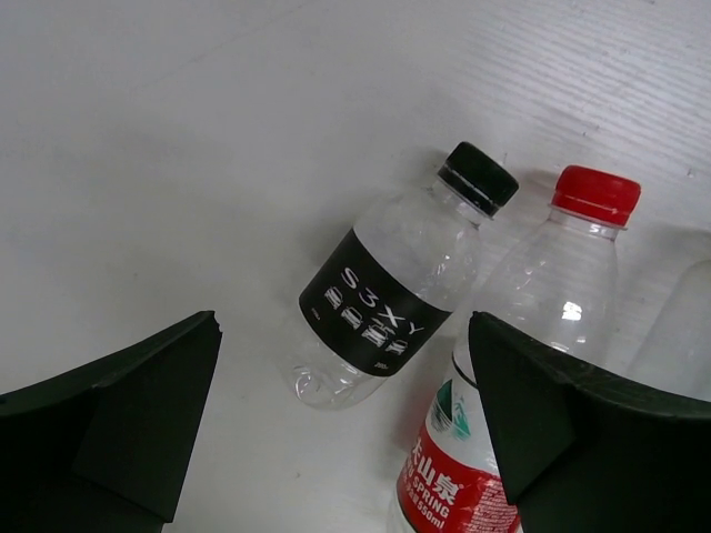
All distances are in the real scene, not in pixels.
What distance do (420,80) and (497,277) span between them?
103mm

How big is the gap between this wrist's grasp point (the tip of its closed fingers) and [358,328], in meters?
0.032

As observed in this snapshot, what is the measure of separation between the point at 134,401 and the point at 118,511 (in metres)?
0.022

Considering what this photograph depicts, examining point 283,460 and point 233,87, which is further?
point 283,460

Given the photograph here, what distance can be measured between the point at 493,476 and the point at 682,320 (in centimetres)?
13.2

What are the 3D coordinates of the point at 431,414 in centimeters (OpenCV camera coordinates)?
(3.6, 7.1, 21.7)

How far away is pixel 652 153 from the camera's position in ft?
0.672

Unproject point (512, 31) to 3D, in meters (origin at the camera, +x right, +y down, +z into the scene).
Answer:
(0.071, -0.111, 0.197)

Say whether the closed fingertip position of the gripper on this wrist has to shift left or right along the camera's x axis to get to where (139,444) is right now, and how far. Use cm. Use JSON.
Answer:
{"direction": "left", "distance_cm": 4.3}

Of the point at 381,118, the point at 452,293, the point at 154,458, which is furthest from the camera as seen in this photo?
the point at 381,118

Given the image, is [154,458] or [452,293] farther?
[452,293]

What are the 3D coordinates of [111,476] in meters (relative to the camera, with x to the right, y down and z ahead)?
(-0.049, 0.040, 0.085)

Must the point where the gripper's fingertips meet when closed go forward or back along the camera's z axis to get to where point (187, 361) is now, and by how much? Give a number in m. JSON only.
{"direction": "back", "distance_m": 0.028}

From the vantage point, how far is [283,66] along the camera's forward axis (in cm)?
21.2

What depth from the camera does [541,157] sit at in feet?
0.691

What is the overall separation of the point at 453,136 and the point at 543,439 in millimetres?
160

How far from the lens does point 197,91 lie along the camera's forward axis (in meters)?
0.220

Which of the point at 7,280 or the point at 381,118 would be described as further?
the point at 7,280

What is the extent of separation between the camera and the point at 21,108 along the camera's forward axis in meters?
0.232

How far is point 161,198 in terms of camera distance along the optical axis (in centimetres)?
23.7

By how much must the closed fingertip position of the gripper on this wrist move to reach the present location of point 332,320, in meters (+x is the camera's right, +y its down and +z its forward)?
(-0.005, 0.004, 0.035)

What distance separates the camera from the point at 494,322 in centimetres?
12.9

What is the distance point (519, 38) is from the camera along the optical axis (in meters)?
0.198

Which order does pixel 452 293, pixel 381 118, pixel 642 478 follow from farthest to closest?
pixel 381 118 > pixel 452 293 > pixel 642 478

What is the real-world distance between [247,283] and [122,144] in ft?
0.326

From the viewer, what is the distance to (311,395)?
0.201 metres

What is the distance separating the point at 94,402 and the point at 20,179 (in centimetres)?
23.0
